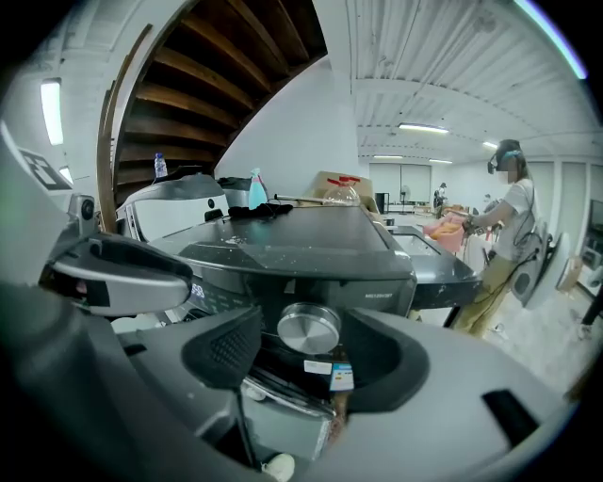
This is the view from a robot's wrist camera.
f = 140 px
Operator: Depth estimate for the spot at pixel (390, 139), please. (Unit: metres)
Robot: 3.656
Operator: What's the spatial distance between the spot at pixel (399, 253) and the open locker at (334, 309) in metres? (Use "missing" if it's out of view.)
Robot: missing
Operator: Does the photo show a dial?
Robot: Yes
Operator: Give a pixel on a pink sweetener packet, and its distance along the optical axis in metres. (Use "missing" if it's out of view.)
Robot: missing
